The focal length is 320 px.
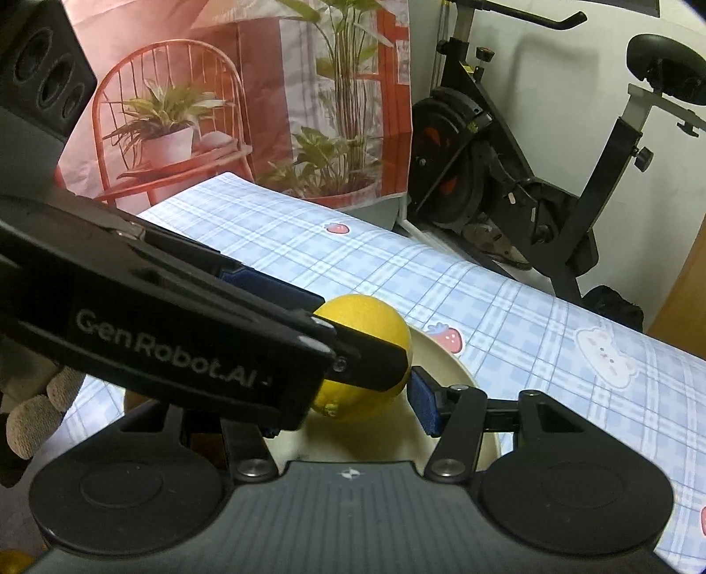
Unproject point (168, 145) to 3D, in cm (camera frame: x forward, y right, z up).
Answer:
(68.0, -46.0, 36.3)

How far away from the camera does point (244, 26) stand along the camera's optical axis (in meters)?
0.575

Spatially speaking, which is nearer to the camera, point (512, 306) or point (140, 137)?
point (512, 306)

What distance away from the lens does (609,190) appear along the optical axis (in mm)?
526

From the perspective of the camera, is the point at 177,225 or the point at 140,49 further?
the point at 140,49

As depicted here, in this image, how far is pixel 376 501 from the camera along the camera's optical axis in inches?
1.87

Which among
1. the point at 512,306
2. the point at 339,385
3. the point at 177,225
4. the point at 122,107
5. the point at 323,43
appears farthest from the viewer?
the point at 323,43

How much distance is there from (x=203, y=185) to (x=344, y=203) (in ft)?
1.871

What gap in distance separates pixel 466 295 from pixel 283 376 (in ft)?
0.714

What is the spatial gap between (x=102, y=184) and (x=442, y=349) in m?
0.890

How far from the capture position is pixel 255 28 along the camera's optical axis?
591 millimetres

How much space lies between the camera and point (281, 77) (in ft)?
2.316

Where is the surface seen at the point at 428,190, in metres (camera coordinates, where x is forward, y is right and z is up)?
(1.093, 0.273, 0.346)

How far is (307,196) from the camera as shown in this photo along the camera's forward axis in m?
0.943

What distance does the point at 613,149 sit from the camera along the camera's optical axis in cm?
47.1

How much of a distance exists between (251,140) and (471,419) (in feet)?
2.864

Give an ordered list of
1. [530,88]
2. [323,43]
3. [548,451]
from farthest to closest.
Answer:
[530,88], [323,43], [548,451]

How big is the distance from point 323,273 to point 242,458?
230 millimetres

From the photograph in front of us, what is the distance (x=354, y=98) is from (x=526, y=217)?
1.906 feet

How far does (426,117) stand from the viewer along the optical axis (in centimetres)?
96.0

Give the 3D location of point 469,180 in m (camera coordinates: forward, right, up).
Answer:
(0.932, 0.367, 0.337)

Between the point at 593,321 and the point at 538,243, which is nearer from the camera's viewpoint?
the point at 593,321

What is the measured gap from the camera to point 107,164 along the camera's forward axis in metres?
0.618
